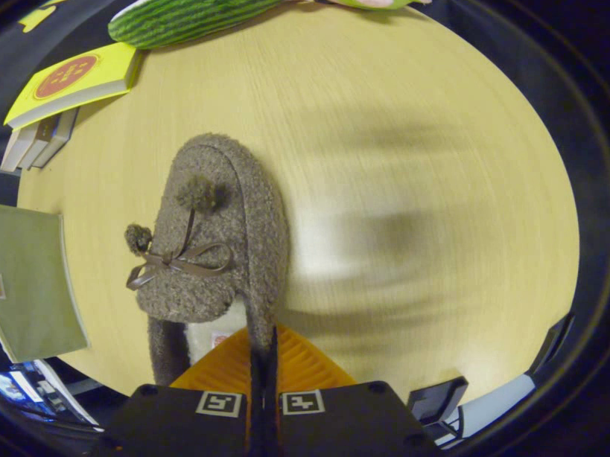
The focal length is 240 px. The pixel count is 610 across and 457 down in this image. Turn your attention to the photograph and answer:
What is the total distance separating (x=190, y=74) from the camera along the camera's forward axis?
22.4 cm

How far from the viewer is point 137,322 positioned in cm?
20.5

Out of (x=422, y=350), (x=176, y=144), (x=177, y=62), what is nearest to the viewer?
(x=422, y=350)

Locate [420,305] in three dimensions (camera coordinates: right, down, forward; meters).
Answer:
(0.089, 0.064, 0.156)

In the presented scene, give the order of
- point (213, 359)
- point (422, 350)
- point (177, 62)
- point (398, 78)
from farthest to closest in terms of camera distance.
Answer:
1. point (177, 62)
2. point (398, 78)
3. point (422, 350)
4. point (213, 359)

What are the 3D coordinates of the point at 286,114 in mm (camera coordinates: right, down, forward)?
(-12, -116, 191)

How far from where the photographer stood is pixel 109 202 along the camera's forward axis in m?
0.223

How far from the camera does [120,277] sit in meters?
0.212

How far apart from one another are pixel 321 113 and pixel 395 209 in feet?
0.361

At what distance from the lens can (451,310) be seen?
0.149m

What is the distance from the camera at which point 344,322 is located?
166 mm

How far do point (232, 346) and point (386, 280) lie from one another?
113 mm

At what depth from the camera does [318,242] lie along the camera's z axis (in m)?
0.173

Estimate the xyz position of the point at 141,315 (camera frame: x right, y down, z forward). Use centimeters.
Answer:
(-17.6, 11.3, 20.4)

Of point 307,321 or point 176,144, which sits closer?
point 307,321

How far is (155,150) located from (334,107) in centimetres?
19.7

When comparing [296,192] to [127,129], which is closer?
[296,192]

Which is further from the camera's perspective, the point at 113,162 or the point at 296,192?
the point at 113,162

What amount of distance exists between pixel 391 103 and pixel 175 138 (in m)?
0.220

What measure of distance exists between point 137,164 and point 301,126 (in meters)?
0.194

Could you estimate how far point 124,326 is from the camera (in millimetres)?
208

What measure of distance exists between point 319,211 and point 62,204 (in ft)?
1.404

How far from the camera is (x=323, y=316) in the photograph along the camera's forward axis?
16.9cm
